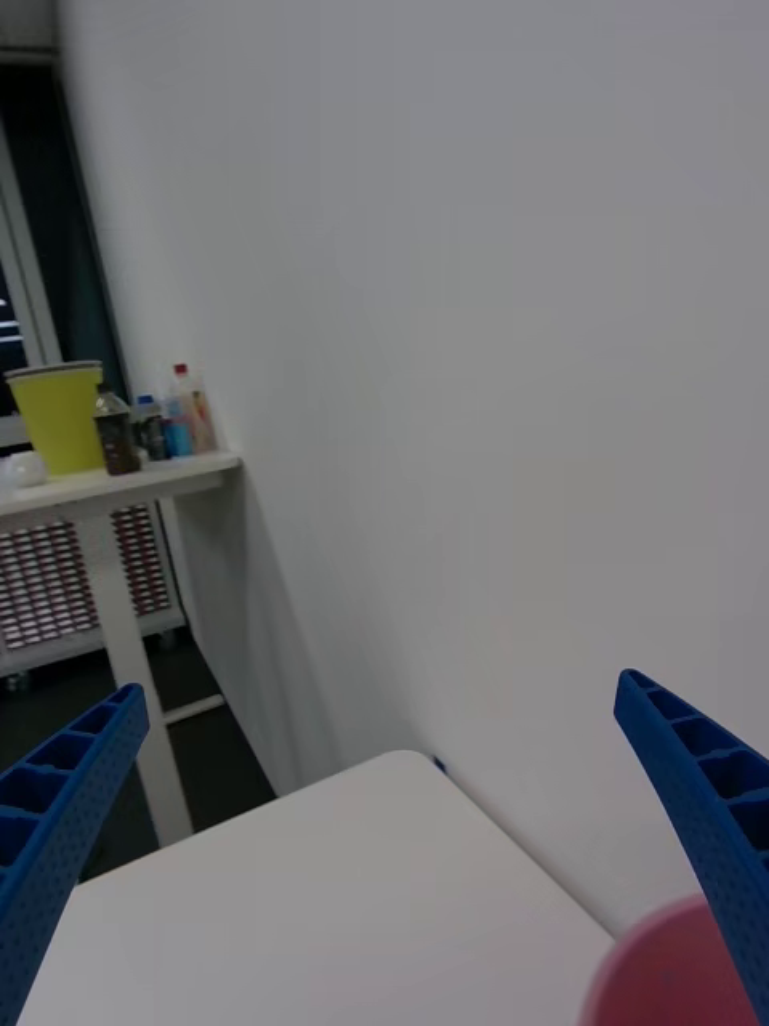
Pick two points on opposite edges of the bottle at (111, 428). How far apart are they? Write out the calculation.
Actual size ≈ 6.2 cm
Endpoints: (98, 431), (130, 425)
Size in pixels = √((130 - 98)² + (431 - 425)²) = 33 px
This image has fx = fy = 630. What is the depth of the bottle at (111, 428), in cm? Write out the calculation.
Depth = focal length × actual size / size in pixels = 630 × 6.2 / 33 = 118.4 cm
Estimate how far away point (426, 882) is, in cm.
55.9
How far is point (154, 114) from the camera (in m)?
1.340
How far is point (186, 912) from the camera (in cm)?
56.5
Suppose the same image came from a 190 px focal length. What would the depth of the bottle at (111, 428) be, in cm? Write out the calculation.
Depth = focal length × actual size / size in pixels = 190 × 6.2 / 33 = 35.7 cm
